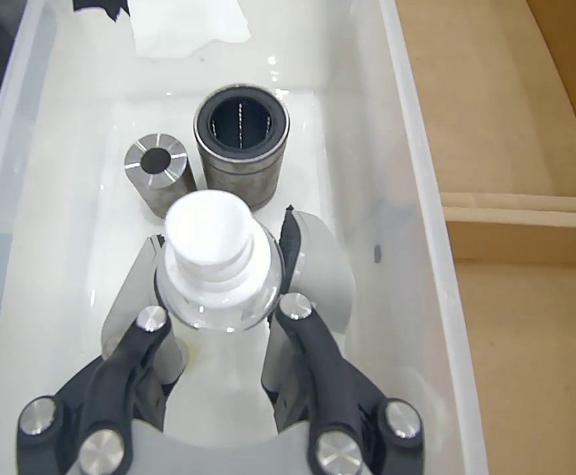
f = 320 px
Along the viewing direction, how far away is the white paper scrap near (190, 17), in centimetres? Format: JSON

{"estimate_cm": 18.9}

Determine whether the spot at (384, 117) is located at a distance greater than 8cm from the camera. Format: JSON

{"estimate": true}

Distance between the white paper scrap near (190, 17) and the spot at (361, 255) please
Give it in centimetres. Format: JSON

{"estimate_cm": 18.3}

The spot at (321, 361) is how far from the camera, in centimetres? Format: JSON

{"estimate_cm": 7.7}

Distance of the spot at (246, 362) from the lens, in centimetres? Format: JSON

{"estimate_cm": 19.7}

